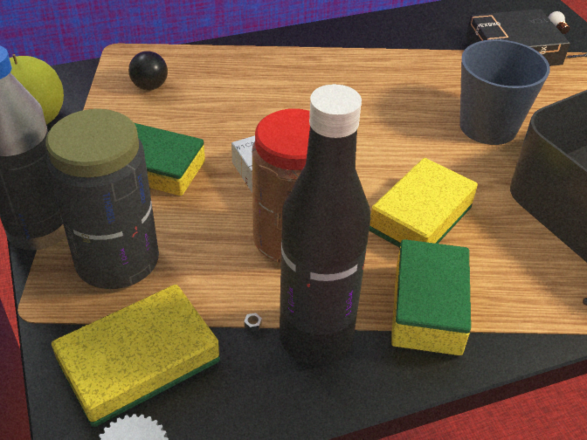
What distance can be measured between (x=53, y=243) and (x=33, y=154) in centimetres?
10.0

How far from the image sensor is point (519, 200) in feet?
2.354

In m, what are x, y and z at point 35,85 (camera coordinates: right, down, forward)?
(-0.256, -0.134, 0.736)

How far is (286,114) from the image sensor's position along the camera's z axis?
23.80 inches

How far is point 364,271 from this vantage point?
25.76 inches

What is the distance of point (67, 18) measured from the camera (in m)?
1.085

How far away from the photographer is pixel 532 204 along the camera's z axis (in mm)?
704

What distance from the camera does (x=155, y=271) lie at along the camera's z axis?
0.647 meters

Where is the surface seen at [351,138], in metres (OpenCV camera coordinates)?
(0.035, -0.049, 0.450)

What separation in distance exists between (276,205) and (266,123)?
66 millimetres

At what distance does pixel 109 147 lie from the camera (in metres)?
0.544

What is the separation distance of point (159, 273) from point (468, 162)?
1.089ft

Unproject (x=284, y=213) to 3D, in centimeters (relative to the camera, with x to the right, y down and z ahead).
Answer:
(-0.6, -0.4, 50.2)

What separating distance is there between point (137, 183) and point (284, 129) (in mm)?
122

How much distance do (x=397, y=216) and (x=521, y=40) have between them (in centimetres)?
34.0

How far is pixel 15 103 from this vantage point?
569mm

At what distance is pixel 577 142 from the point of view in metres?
0.767
